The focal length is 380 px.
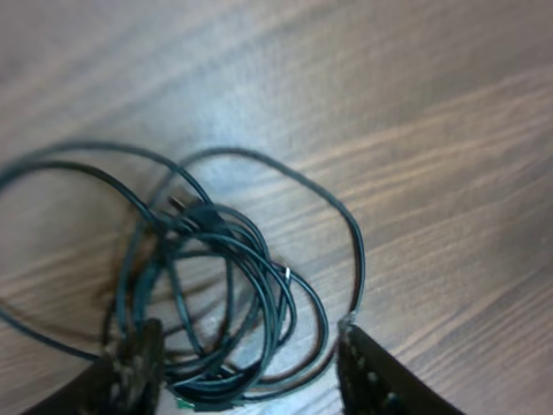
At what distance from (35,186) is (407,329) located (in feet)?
0.96

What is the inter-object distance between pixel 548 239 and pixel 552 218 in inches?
0.71

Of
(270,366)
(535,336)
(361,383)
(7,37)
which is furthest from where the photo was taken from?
(535,336)

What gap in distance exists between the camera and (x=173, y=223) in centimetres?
25.1

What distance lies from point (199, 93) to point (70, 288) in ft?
0.51

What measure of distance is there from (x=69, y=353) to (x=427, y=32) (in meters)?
0.34

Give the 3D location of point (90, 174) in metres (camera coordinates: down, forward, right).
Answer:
(-0.021, 0.235, -0.121)

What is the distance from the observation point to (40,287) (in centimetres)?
23.4

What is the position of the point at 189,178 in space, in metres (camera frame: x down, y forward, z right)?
(-0.020, 0.250, -0.059)

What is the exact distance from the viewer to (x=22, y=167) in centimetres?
22.5

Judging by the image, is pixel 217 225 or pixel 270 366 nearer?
pixel 217 225

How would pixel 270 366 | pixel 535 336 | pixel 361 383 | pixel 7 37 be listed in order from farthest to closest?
pixel 535 336 > pixel 270 366 > pixel 7 37 > pixel 361 383

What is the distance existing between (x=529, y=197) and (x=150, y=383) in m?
0.35

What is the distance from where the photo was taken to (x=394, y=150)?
0.29 metres

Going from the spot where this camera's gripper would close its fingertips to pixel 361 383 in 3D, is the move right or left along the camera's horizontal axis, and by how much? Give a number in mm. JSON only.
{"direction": "right", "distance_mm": 23}

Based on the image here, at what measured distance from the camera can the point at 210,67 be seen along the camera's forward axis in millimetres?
249

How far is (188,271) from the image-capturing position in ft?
0.84

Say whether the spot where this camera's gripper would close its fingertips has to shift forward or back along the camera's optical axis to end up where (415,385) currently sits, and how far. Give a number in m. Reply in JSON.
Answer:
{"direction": "back", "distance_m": 0.030}

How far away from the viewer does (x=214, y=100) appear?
0.25m

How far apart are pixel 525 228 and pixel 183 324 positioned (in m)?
0.29

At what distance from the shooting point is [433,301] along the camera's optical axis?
0.31 m

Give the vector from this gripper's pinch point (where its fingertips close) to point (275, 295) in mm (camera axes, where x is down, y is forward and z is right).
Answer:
(30, 178, 5)

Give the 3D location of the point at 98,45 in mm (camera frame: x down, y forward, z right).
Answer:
(-103, 230, -113)

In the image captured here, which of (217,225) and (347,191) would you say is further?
(347,191)

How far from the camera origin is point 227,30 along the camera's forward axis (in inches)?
9.81

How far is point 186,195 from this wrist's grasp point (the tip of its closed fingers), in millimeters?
172

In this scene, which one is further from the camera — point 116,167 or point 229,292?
point 229,292
